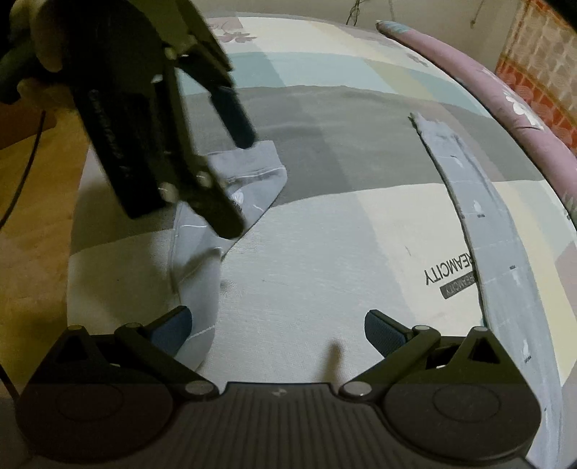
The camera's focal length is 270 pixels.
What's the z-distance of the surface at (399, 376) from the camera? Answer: roughly 6.0 cm
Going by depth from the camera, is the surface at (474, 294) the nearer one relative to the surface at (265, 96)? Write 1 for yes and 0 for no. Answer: 1
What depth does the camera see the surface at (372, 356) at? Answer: roughly 18.3 cm
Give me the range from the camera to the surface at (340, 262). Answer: roughly 22.0 cm
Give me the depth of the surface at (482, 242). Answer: roughly 26.4 cm
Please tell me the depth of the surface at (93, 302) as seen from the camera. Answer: roughly 16.6 cm
